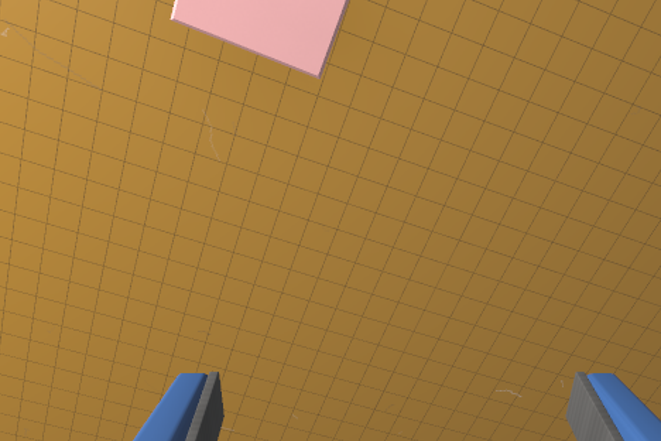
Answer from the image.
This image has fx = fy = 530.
**In which direction and by how much should the end effector translate sideways to align with the block at (261, 4)? A rough figure will do. Reply in plain English.**
It comes to 35 millimeters left.

**For the tool to point directly at the block at (261, 4), does it move up or down in the camera picture? Reply in plain English.**
Up, as the camera sees it.

**Still short of the block at (261, 4) after the jaws advance 200 millimeters straight ahead?**
No

